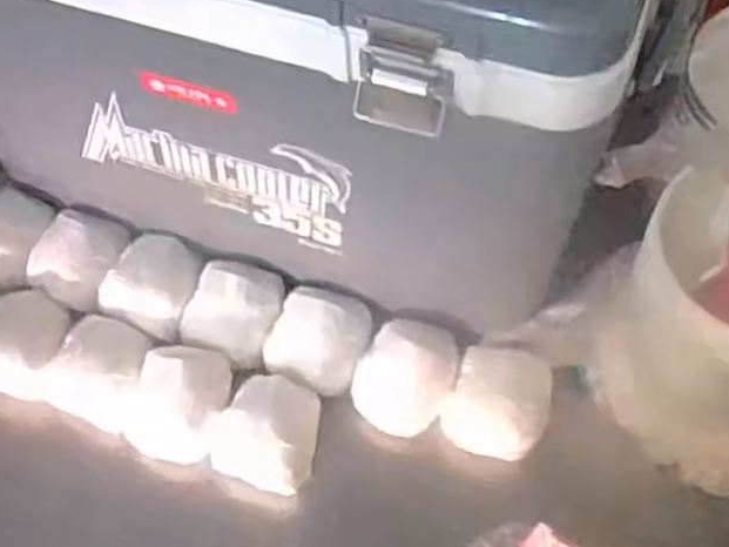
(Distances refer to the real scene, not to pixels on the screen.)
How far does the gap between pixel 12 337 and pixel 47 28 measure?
0.262 metres

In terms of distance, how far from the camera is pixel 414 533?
70.6 cm

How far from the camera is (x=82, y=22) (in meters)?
0.526

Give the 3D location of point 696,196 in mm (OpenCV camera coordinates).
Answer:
(195, -46, 542)

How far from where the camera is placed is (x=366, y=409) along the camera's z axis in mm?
693

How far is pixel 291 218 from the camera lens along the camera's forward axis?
2.057 feet

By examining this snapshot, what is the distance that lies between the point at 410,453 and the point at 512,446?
0.087 metres

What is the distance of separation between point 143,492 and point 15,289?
0.195 m

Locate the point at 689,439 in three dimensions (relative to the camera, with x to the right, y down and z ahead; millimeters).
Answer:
(197, 99, 574)

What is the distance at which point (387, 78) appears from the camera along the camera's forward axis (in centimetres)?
44.4

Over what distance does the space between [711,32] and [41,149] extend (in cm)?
50.0

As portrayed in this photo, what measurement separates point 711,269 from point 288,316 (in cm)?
31.3

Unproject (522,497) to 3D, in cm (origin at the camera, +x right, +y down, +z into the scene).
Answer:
(11.9, 16.7, 71.5)

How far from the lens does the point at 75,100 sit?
59.2cm

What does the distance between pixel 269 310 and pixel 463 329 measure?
0.495ft

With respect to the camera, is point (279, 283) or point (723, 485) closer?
point (723, 485)

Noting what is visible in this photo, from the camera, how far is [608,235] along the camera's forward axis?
0.656 m

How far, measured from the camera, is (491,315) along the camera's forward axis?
0.672 metres

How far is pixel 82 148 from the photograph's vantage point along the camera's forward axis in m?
0.646

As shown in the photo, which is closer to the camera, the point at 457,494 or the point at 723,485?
the point at 723,485

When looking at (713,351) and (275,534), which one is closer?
(713,351)
